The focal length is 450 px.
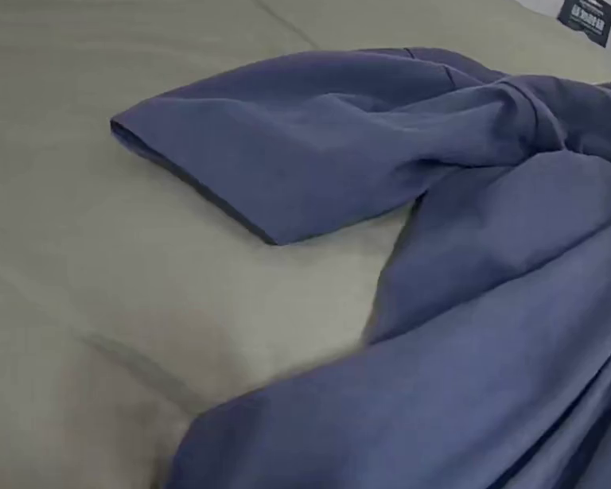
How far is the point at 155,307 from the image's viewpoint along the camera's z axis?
0.14 meters

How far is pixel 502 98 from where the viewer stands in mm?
253

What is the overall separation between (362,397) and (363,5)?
0.41 metres

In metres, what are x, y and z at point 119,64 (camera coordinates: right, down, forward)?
(-0.098, -0.110, 0.240)

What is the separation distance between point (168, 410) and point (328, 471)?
5.0cm

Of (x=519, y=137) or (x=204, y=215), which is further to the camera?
(x=519, y=137)

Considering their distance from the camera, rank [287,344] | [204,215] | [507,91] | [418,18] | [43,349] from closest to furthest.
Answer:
1. [43,349]
2. [287,344]
3. [204,215]
4. [507,91]
5. [418,18]

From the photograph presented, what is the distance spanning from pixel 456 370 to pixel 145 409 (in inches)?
4.22

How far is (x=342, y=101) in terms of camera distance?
22.9 cm

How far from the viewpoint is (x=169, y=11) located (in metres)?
0.32

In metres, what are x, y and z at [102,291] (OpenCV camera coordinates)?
(-0.065, 0.013, 0.135)

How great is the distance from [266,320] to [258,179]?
0.203 feet

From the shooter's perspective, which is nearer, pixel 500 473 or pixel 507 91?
pixel 500 473

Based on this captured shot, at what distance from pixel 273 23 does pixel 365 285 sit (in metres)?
0.24

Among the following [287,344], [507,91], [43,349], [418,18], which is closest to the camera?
[43,349]

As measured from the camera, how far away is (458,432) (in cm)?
14.6

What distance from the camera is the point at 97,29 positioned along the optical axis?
278mm

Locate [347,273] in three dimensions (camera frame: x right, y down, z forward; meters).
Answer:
(0.016, 0.010, 0.170)

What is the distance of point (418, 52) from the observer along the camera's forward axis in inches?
12.21

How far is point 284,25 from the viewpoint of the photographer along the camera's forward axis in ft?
1.06

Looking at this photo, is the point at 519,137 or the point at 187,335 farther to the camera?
the point at 519,137

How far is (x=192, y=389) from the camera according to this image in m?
0.12

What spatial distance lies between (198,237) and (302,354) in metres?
0.06
